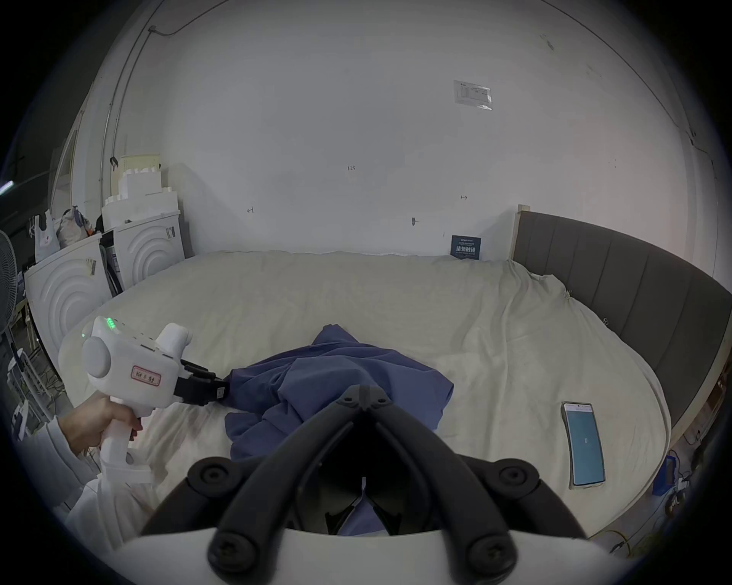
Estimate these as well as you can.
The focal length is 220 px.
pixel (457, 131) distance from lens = 87.5 cm
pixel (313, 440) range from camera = 6.2 cm
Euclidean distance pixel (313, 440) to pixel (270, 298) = 60.4 cm
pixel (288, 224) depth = 117.9 cm
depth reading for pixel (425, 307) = 55.8 cm
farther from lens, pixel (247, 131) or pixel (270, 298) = pixel (247, 131)
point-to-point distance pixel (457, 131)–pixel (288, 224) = 109.1 cm
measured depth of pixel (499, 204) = 100.0 cm
